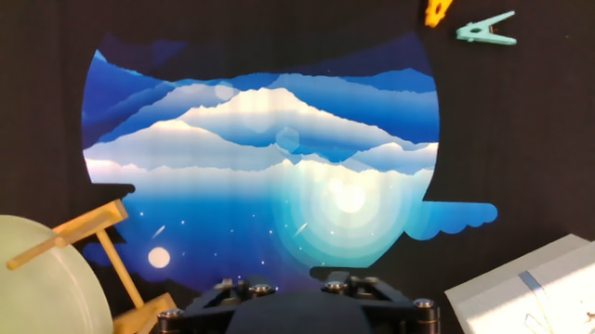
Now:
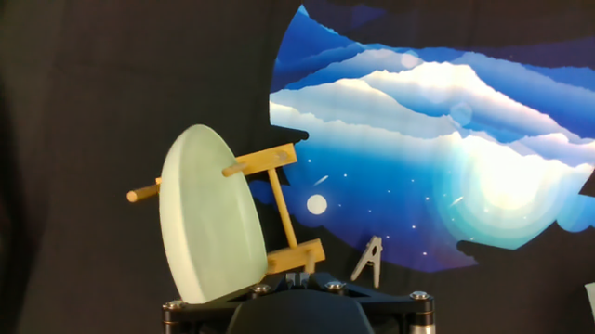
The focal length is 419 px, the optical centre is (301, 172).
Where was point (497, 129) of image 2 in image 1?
[328, 149]
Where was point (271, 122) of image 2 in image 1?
[92, 181]
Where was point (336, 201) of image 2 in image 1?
[178, 251]
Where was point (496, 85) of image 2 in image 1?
[318, 104]
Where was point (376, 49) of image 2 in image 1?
[187, 85]
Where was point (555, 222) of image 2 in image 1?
[404, 233]
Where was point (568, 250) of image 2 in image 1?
[422, 259]
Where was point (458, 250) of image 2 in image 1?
[312, 278]
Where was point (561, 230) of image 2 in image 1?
[412, 240]
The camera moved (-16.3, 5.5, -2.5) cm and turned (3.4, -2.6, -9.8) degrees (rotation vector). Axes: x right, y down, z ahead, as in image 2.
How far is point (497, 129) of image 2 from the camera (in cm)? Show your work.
In image 1: (328, 149)
Lens distortion: small
With the camera's turn undone = (328, 149) rotated by (-3.4, 2.6, 9.8) degrees = (348, 180)
Parallax in x = 348 − 497 = -149 px
Pixels from centre = 348 − 301 = 47 px
Depth = (focal length × move right − pixels from centre × move ahead) ÷ parallax = (419 × (-16.3) − 47 × (-2.5)) ÷ (-149) = (-6829.7 − (-117.5)) ÷ (-149) = -6712.2 ÷ (-149) = 45.0 cm
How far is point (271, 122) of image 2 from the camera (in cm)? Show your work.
In image 1: (92, 181)
Lens distortion: small
With the camera's turn undone = (92, 181) rotated by (-3.4, 2.6, 9.8) degrees = (114, 172)
Parallax in x = 114 − 271 = -157 px
Pixels from centre = 114 − 301 = -187 px
Depth = (focal length × move right − pixels from centre × move ahead) ÷ parallax = (419 × (-16.3) − (-187) × (-2.5)) ÷ (-157) = (-6829.7 − 467.5) ÷ (-157) = -7297.2 ÷ (-157) = 46.5 cm
